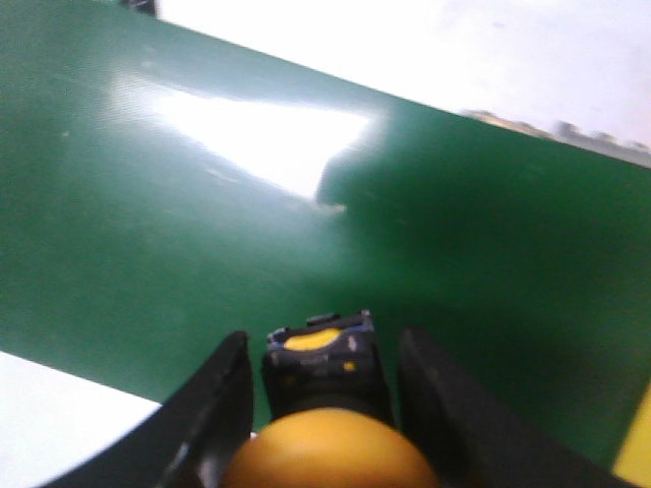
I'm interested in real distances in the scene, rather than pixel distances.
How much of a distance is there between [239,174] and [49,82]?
3.30 inches

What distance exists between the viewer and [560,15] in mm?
248

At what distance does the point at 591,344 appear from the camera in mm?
195

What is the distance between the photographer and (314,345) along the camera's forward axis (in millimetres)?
106

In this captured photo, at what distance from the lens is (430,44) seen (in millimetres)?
252

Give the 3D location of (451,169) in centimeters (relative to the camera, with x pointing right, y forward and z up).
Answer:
(4.9, 19.2, 2.4)

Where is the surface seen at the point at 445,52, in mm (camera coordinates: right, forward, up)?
(62, 252, 90)

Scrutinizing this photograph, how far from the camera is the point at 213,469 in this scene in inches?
3.14

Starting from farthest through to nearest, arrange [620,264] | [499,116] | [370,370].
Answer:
[499,116] → [620,264] → [370,370]

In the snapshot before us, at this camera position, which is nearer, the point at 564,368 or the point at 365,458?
the point at 365,458

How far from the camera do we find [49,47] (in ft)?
0.653

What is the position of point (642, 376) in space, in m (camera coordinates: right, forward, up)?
(0.124, 0.195, -0.056)

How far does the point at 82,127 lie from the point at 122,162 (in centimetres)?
2.1

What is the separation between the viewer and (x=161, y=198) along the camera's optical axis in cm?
20.2

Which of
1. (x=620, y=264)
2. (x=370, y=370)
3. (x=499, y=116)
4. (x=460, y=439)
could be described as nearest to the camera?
(x=460, y=439)

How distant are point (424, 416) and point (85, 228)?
0.165 meters

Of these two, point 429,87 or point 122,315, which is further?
point 429,87

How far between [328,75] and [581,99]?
13.8 centimetres

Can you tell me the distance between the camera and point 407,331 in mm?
113

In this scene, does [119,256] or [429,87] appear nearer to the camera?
[119,256]

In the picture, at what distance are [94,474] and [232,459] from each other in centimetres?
3.0

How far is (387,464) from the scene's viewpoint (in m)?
0.083

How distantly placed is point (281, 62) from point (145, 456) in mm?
157
